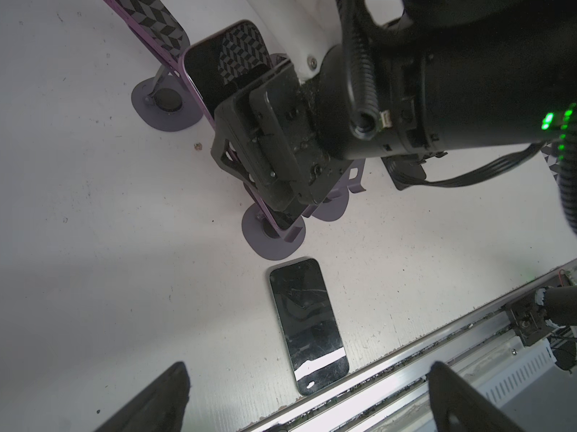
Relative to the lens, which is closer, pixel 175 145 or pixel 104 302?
pixel 104 302

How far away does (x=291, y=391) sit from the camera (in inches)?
10.82

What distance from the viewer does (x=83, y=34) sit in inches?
13.83

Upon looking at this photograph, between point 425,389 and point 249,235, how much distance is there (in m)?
0.311

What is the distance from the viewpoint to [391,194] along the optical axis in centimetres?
40.5

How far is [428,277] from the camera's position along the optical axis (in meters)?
0.374

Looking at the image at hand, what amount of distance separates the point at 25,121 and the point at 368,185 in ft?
1.466

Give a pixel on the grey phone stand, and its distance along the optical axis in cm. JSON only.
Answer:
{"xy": [270, 243], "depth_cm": 32.4}

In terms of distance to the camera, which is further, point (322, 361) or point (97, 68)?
point (97, 68)

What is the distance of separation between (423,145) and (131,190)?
31.7cm

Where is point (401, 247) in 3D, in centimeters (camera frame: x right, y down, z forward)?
(18.1, 4.9, 37.8)

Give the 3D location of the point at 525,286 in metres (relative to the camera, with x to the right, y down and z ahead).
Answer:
(0.444, 0.123, 0.427)

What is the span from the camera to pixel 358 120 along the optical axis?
0.329 ft

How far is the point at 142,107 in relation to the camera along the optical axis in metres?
0.339

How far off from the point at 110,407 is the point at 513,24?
1.207 feet

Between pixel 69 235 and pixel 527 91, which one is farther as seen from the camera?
pixel 69 235

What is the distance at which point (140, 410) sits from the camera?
67 millimetres

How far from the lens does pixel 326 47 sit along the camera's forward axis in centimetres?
12.4
